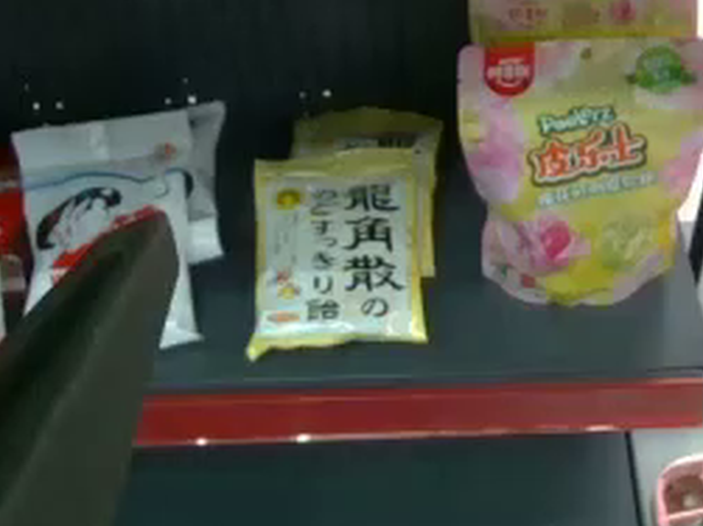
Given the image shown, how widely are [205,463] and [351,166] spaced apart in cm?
46.6

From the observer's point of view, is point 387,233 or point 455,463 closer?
point 387,233

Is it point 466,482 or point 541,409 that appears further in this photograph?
point 466,482

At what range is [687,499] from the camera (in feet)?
3.189

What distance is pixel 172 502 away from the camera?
105.1 centimetres

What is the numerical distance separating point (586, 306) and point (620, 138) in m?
0.143

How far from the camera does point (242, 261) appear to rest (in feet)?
2.424

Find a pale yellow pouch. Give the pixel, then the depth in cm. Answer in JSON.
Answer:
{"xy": [343, 256], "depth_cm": 70.5}

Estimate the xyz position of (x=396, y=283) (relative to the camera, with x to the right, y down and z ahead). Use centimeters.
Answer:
(3.5, 1.6, 68.9)

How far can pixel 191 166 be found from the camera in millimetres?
782

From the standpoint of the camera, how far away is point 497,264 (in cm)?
68.9

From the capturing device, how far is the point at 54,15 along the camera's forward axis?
2.584ft

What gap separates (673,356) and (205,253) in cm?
36.4

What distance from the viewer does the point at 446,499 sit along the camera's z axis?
39.63 inches

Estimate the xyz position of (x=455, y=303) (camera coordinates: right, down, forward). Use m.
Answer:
(0.080, 0.031, 0.695)

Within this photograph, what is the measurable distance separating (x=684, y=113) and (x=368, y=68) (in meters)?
0.308

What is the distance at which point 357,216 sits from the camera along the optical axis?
0.727 m

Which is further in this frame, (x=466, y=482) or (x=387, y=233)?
(x=466, y=482)
